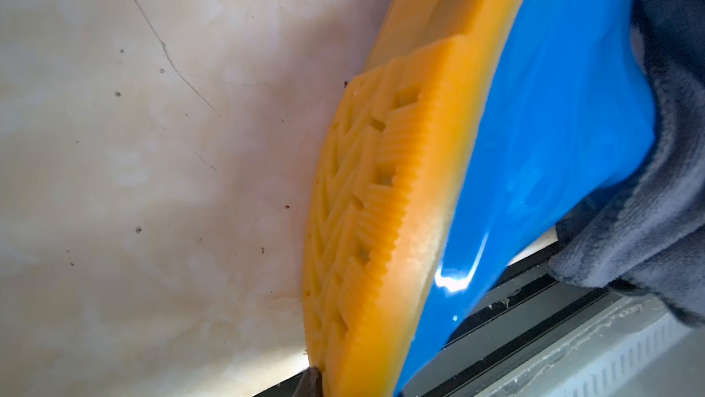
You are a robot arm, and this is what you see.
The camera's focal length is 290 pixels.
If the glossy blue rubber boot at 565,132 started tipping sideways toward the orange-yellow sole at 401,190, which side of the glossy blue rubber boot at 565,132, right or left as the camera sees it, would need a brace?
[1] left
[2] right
1
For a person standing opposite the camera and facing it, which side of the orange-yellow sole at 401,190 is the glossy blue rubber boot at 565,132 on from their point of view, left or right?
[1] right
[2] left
2
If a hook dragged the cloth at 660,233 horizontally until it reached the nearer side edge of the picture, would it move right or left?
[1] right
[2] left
1
